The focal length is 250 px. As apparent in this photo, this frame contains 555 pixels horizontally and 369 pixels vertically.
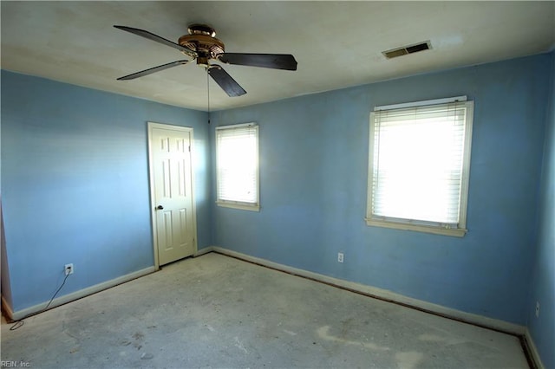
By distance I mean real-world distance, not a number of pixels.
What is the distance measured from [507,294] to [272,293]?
7.50 feet

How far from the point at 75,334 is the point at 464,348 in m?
3.36

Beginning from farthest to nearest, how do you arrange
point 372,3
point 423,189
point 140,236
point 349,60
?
point 140,236 → point 423,189 → point 349,60 → point 372,3

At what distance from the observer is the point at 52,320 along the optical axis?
2.51 metres

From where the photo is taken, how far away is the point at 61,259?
279 cm

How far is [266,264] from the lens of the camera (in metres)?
3.85

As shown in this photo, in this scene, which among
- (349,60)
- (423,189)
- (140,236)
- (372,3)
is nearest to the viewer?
(372,3)

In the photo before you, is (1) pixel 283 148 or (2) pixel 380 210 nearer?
(2) pixel 380 210

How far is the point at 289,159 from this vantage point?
3.52 m

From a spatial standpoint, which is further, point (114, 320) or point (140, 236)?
point (140, 236)

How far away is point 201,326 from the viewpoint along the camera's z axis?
2.41 m

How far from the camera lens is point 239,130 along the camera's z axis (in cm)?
395

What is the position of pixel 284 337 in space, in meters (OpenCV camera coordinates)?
(0.07, 1.36, 2.25)

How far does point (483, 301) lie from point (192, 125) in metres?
4.24

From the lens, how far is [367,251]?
2.98 metres

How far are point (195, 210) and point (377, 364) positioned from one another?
3.25 meters

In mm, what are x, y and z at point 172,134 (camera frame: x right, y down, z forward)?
(-1574, -745, 3791)

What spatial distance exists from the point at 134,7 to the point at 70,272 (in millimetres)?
2889

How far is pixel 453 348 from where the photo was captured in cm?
209

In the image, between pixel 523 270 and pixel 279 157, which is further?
pixel 279 157

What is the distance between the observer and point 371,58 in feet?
7.07

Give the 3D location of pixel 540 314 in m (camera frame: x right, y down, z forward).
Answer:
(2.00, 0.99, 1.93)

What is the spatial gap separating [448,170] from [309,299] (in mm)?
1993
